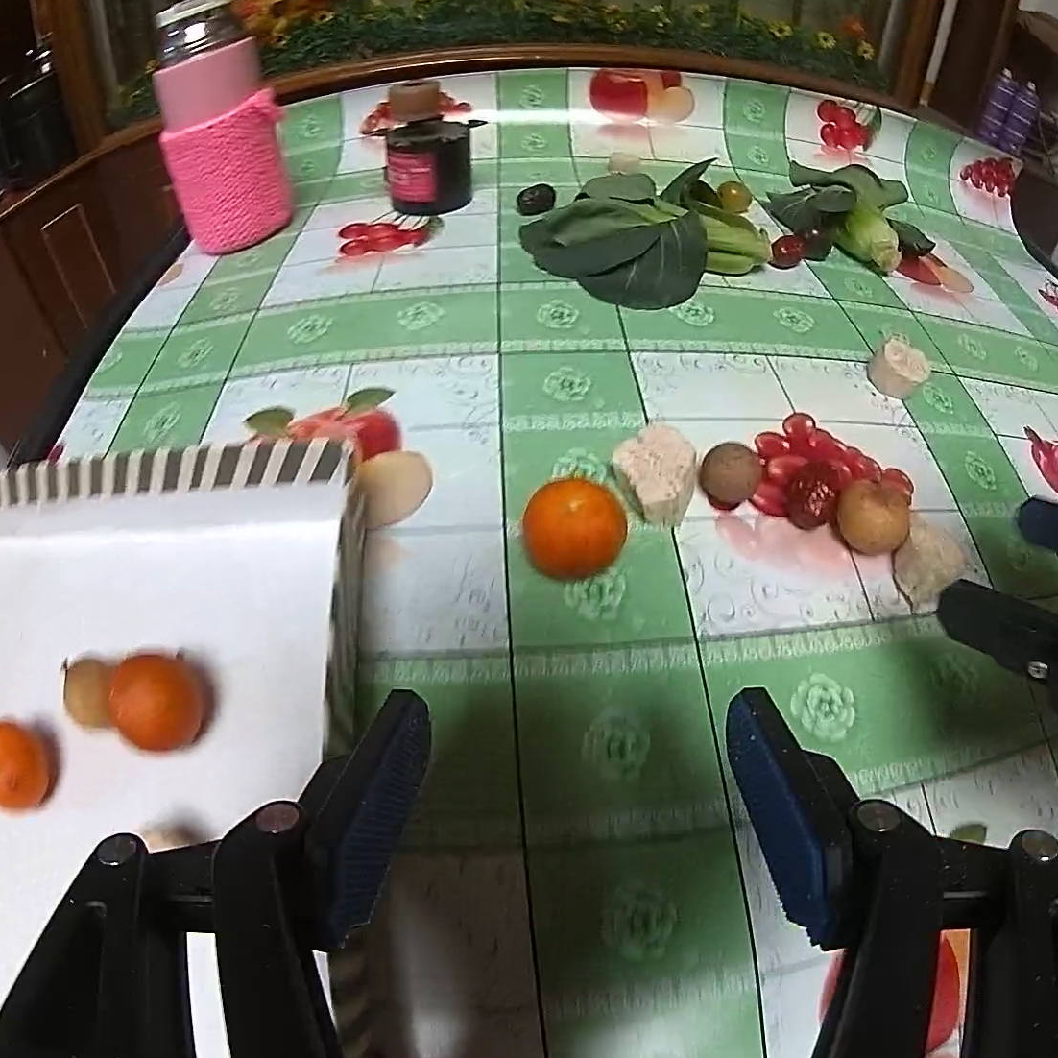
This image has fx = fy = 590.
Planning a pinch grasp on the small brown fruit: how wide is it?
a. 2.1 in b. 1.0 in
b
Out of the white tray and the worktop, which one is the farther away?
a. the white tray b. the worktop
b
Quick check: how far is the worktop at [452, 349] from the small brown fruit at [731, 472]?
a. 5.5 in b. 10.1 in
a
